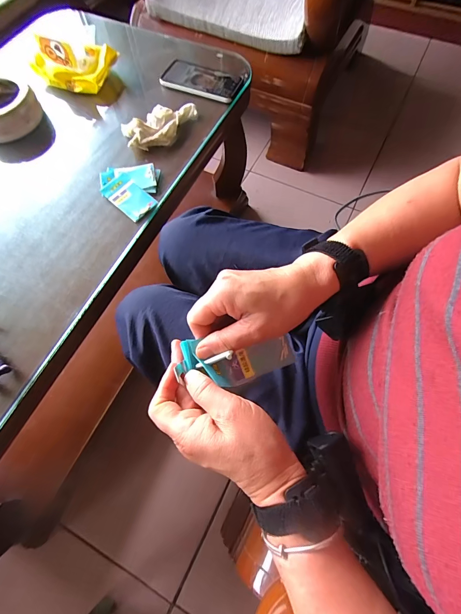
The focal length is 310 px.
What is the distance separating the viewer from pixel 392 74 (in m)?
1.318

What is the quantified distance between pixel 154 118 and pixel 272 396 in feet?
1.803

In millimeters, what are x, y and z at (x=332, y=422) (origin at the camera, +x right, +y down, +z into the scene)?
(106, 120, 323)

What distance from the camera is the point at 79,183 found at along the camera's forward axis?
1.838ft

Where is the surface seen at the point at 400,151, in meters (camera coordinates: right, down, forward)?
(0.721, -0.660, 1.313)

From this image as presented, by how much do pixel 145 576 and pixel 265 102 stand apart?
1.371m

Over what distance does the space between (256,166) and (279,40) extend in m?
0.371

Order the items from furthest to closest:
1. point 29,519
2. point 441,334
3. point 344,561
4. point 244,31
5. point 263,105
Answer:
1. point 263,105
2. point 244,31
3. point 29,519
4. point 344,561
5. point 441,334

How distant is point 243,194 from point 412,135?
0.857 metres

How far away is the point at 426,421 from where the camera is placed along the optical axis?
194 millimetres

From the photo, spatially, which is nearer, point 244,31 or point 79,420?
point 79,420

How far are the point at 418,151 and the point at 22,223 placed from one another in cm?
147.6

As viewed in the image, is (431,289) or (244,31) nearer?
(431,289)

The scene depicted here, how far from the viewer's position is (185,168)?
0.578 metres

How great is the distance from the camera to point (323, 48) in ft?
2.995

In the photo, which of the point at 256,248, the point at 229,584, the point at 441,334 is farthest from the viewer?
the point at 229,584

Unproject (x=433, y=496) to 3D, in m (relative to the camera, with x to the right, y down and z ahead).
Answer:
(0.114, 0.106, 0.173)

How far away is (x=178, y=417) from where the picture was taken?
0.837 ft

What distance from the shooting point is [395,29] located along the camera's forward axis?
145.4 centimetres

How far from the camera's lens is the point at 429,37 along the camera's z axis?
1471 mm

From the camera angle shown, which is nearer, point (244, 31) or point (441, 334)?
point (441, 334)

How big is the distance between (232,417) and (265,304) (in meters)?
0.096

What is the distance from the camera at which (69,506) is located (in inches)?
30.18
